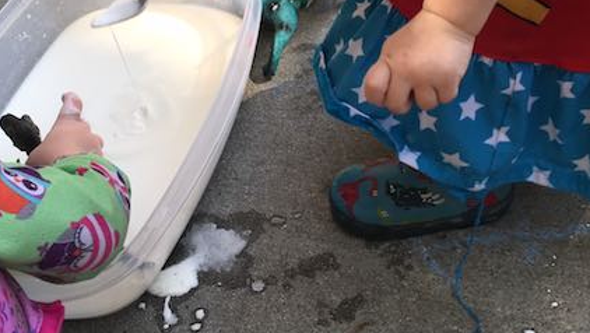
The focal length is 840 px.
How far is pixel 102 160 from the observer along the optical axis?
2.74 feet

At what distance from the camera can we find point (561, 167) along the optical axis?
93cm

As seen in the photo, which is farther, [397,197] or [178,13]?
[178,13]

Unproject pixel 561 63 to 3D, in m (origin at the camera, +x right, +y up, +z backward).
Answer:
(0.26, 0.10, -0.83)

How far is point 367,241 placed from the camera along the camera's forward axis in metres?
1.05

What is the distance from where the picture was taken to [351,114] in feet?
3.09

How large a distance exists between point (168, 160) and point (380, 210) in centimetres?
31

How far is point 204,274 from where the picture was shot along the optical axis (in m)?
1.04

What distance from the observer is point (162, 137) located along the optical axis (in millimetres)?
1189

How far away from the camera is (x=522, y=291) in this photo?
0.99 meters

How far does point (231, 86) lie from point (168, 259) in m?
0.24

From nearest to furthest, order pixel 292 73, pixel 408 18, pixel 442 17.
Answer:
pixel 442 17
pixel 408 18
pixel 292 73

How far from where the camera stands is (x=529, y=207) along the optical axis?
1.06 metres

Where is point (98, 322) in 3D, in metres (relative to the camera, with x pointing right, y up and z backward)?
(-0.24, -0.19, -1.01)

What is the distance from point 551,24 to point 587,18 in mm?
32

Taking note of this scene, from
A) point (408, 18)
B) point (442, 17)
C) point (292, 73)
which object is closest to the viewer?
point (442, 17)

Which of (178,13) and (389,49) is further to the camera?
(178,13)

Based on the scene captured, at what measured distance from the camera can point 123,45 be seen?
133 centimetres

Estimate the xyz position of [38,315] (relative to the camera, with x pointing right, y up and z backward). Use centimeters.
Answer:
(-24, -14, -78)

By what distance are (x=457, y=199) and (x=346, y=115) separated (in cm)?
18

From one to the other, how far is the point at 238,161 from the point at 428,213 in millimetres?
282

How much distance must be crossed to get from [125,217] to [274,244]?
30 cm

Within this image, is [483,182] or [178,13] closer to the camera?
[483,182]
